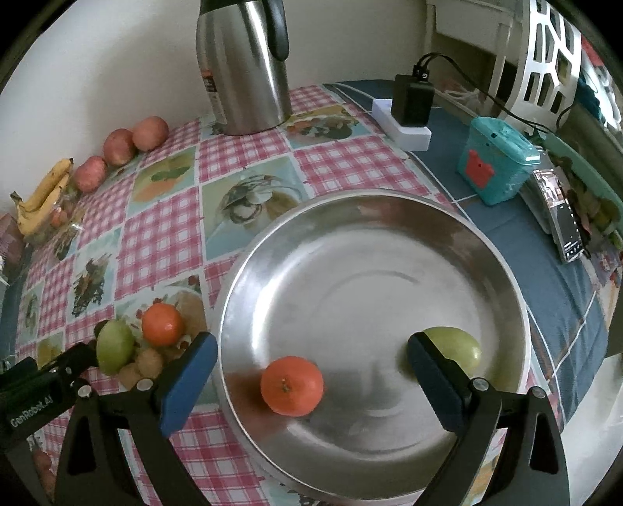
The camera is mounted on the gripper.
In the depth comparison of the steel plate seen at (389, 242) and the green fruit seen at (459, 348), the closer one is the green fruit.
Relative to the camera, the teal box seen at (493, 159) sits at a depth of 18 cm.
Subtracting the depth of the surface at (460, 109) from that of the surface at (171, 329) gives -19 cm.
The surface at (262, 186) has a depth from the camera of 25 cm.
